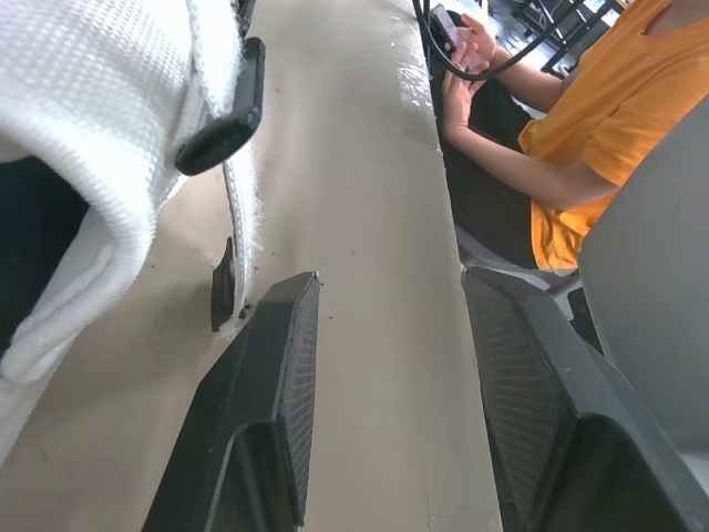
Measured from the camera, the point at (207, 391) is 7 cm away.
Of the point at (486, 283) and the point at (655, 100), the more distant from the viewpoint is the point at (655, 100).
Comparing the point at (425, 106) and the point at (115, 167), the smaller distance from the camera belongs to the point at (115, 167).
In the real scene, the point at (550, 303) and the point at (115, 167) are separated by 7 cm, point to point.
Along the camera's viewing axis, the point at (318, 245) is 16 cm out.
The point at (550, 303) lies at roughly 7 cm from the camera.
